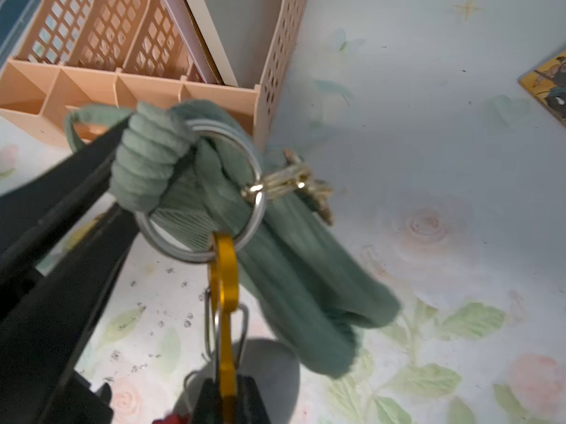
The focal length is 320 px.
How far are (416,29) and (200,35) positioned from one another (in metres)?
0.30

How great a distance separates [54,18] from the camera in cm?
38.3

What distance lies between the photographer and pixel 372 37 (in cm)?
44.0

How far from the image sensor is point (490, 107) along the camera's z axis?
1.340 feet

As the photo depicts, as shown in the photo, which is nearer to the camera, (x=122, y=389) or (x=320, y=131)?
(x=122, y=389)

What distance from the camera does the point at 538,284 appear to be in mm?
355

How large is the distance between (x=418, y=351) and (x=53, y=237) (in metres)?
0.35

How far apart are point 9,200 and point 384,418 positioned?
13.91 inches

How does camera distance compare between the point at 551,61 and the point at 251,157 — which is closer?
the point at 251,157

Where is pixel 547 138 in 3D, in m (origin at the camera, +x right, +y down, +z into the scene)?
(0.271, -0.073, 0.397)

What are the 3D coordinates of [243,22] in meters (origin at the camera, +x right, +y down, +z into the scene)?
(-0.039, -0.168, 0.299)

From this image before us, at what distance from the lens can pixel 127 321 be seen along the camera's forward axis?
34.2 cm

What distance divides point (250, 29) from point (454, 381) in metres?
0.37

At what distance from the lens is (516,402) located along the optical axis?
1.071ft

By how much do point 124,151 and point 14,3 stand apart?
725 mm

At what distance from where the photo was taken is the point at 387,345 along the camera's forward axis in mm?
338

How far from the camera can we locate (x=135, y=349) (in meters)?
0.33

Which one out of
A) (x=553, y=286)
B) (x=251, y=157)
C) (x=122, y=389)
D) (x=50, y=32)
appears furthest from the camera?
(x=50, y=32)

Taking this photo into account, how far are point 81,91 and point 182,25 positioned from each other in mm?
195

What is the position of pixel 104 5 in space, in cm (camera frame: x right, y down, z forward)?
(-23.0, -25.1, 37.2)

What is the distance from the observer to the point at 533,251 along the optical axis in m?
0.36

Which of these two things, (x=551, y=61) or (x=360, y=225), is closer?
(x=360, y=225)

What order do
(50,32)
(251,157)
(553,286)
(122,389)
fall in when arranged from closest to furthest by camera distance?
(251,157) → (122,389) → (553,286) → (50,32)
